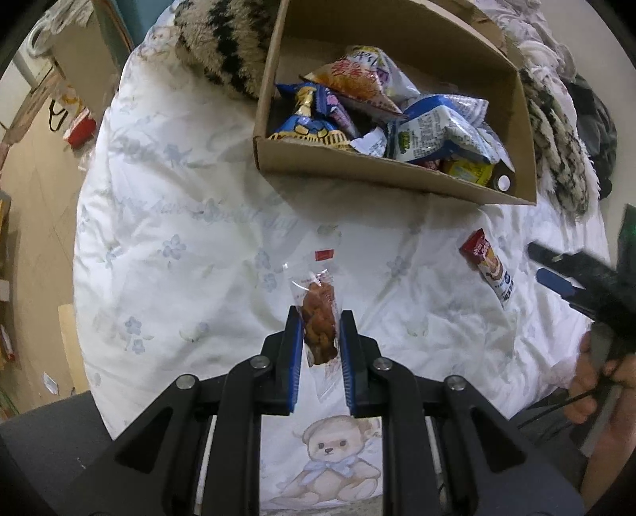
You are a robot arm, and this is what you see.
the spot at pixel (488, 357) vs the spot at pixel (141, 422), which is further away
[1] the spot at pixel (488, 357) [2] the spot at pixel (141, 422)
[1] the spot at pixel (488, 357)

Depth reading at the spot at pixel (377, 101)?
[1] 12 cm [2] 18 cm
[2] 18 cm

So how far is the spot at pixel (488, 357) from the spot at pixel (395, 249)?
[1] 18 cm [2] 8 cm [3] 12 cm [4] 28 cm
[1] 18 cm

